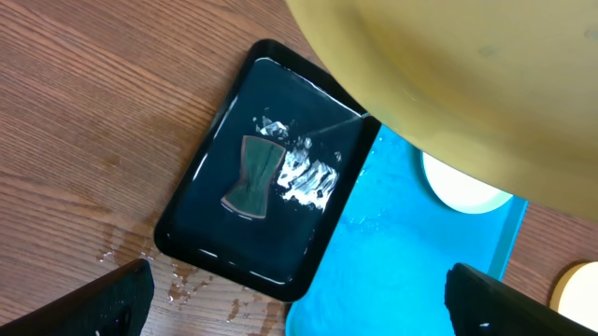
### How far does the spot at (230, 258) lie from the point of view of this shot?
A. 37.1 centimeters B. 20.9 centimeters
A

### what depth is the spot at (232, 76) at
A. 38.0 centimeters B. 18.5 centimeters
A

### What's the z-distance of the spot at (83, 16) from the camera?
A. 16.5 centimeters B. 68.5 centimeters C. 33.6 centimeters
C

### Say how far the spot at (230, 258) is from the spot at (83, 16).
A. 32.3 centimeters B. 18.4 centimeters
A

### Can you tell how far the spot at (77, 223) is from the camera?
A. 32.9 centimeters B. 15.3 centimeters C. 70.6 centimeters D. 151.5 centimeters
A

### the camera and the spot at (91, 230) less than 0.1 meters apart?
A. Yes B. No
B

